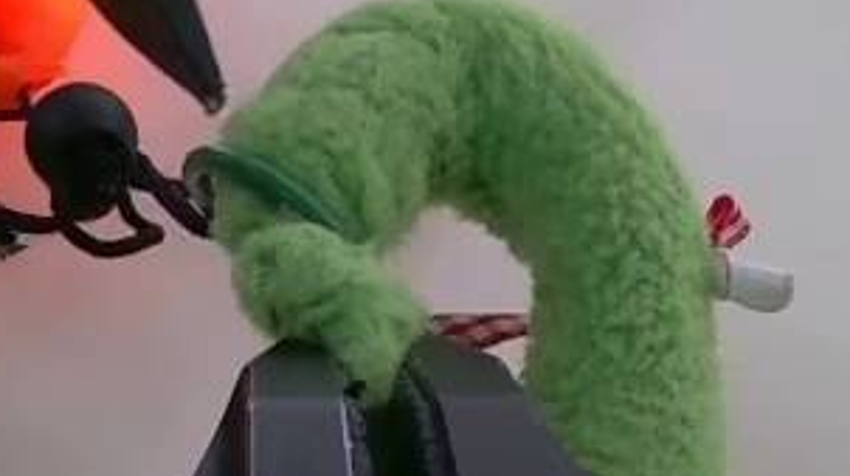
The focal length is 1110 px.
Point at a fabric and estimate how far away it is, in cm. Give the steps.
Location: (465, 105)
Opposite edges: (262, 94), (717, 357)
Span in pixels = √((717 − 262)² + (357 − 94)²) = 526 px
Real span ≈ 5.6 cm
Depth = focal length × real span ÷ span in pixels = 1110 × 5.6 ÷ 526 = 11.8 cm
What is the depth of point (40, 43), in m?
0.247
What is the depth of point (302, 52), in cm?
12.3
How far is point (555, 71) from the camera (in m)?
0.117
